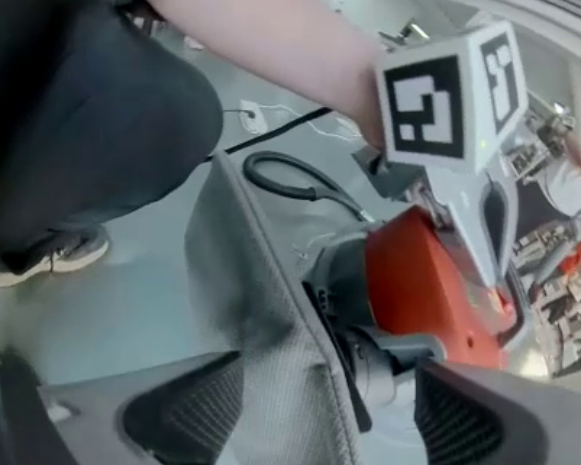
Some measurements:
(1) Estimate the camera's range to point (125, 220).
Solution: 0.495 m.
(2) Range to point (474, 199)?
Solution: 0.118 m.
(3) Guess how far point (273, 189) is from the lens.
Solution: 0.634 m.
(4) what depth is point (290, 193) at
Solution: 0.644 m.
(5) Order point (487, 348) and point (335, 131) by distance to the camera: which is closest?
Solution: Point (487, 348).
